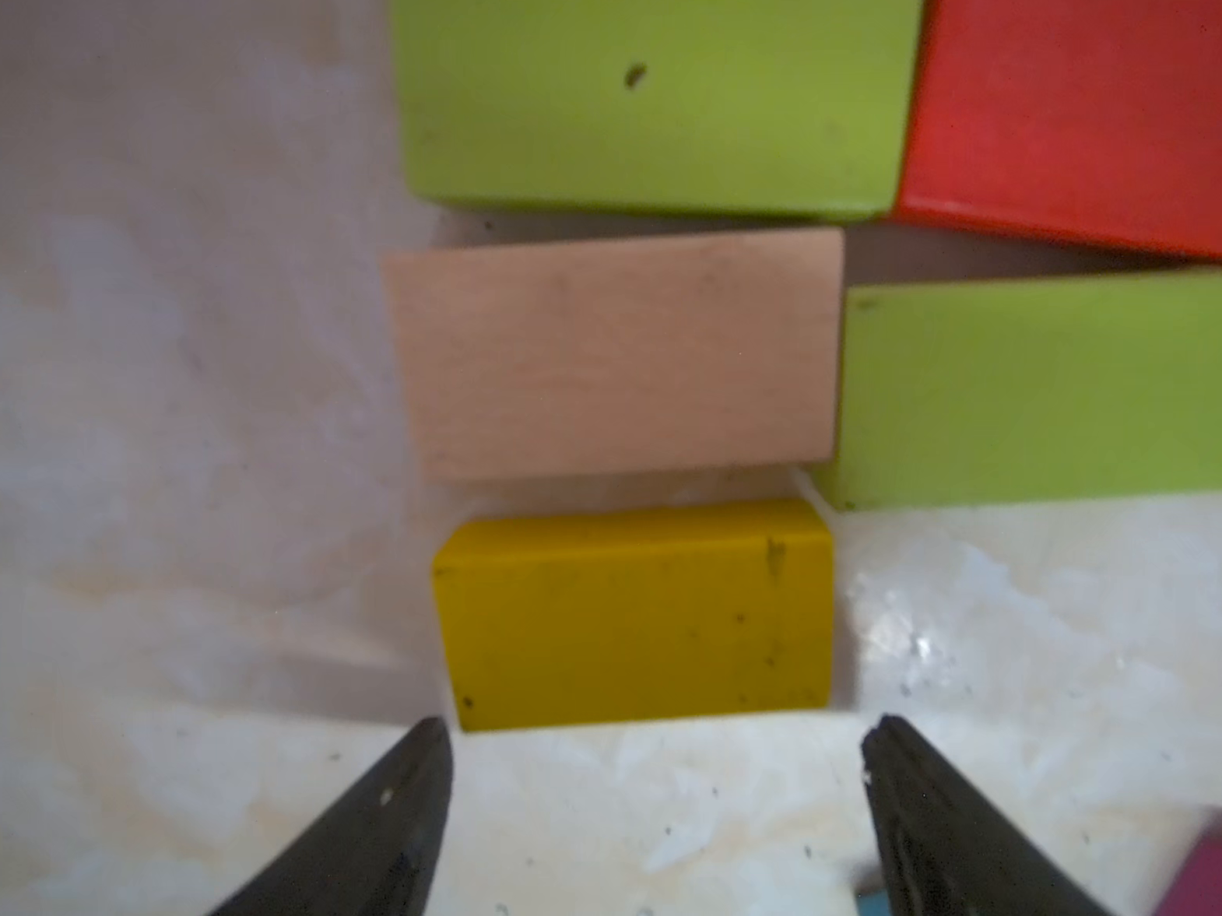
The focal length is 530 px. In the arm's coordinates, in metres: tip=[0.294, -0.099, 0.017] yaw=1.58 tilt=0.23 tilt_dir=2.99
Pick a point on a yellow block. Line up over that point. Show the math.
Yellow block: at (633, 612)
Spot straight below the gripper: (656, 714)
Error right in the image ≈ -0.004 m
Error up in the image ≈ 0.029 m
Image right, in the arm's axes = (cos(yaw), sin(yaw)) = (cos(1.58), sin(1.58)) = (-0.009, 1.000)
Image up, in the arm's axes = (-sin(yaw), cos(yaw)) = (-1.000, -0.009)
Move = error right * image right + error up * image up = -0.004 * (-0.009, 1.000) + 0.029 * (-1.000, -0.009) = (-0.029, -0.004) m
New position = tip + move = (0.294, -0.099) + (-0.029, -0.004) = (0.265, -0.103) m
Distance to move = sqrt((-0.029)^2 + (-0.004)^2) = 0.029 m
Lined up to begin with (within 0.02 m)? 0.029 >= 0.02, so no
